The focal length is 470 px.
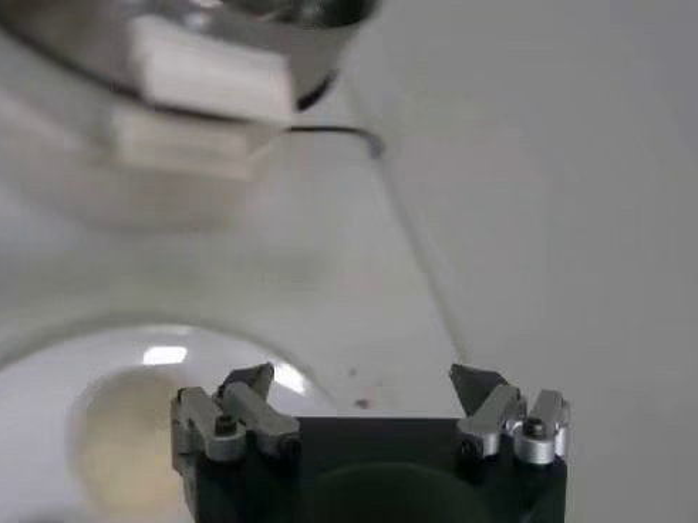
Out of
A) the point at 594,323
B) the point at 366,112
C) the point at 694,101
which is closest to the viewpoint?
the point at 694,101

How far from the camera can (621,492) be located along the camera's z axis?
0.403 metres

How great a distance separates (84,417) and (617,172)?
455 millimetres

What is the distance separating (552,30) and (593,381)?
0.343 meters

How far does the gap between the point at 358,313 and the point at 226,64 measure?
268mm

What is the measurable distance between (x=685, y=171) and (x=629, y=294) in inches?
4.23

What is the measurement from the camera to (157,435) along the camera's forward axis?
0.308m

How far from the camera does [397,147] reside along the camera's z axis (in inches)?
22.47

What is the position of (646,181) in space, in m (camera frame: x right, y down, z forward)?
(0.247, -0.067, 0.388)

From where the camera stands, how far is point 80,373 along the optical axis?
11.52 inches

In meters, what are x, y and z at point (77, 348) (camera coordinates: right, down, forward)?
(-0.174, 0.056, 0.293)

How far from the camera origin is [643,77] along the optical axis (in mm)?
392

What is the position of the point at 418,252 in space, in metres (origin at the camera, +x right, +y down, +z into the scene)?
(0.076, -0.010, 0.512)

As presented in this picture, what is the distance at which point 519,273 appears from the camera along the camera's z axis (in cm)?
49.6

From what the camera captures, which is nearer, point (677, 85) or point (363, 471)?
point (363, 471)

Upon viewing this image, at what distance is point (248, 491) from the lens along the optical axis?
5.01 inches

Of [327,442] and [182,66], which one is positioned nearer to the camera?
[327,442]

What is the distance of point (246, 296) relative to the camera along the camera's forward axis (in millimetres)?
390

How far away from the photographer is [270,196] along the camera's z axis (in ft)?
1.458

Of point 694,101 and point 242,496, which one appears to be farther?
point 694,101

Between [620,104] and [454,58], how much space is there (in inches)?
9.28

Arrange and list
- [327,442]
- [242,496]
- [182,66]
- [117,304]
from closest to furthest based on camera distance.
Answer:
[242,496] → [327,442] → [182,66] → [117,304]

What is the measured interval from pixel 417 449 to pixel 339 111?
46.2 cm
